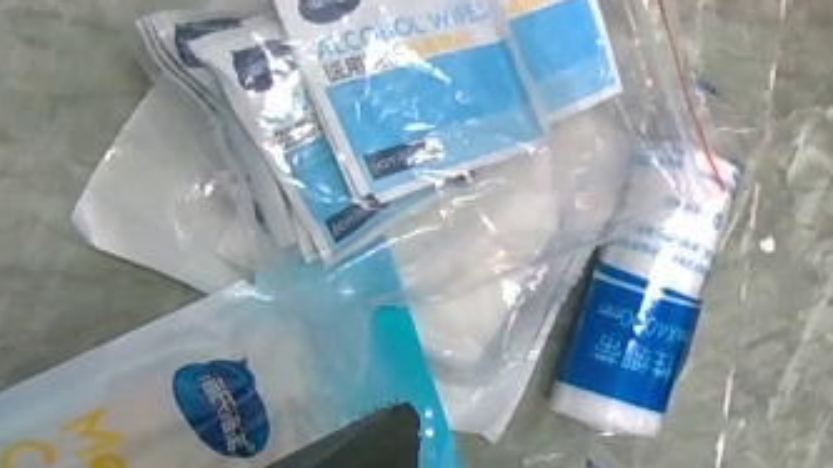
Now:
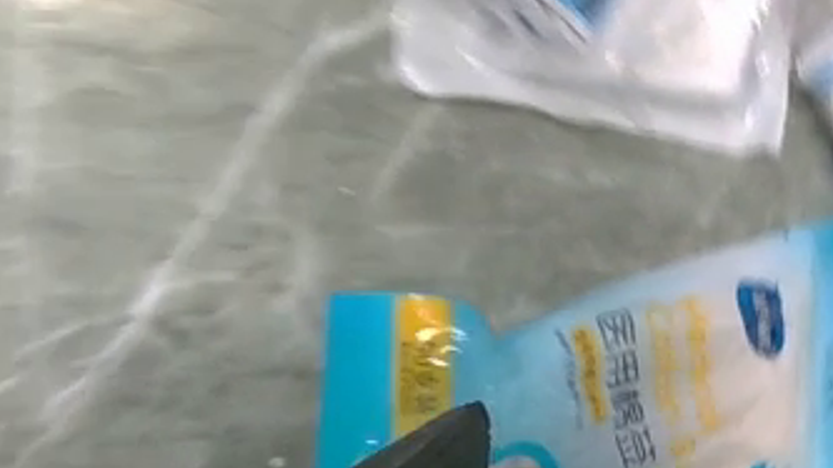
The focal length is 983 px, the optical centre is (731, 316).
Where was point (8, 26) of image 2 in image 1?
out of view
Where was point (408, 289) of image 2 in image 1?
out of view
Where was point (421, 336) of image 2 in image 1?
out of view
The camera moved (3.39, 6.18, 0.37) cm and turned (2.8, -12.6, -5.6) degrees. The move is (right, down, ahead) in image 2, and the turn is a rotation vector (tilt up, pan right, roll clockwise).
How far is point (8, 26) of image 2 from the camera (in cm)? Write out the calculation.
Match in image 1: out of view, so can't triangulate
Depth by eye ≈ 20.1 cm
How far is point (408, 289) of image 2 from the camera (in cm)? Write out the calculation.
Match in image 1: out of view, so can't triangulate
Depth by eye ≈ 24.9 cm
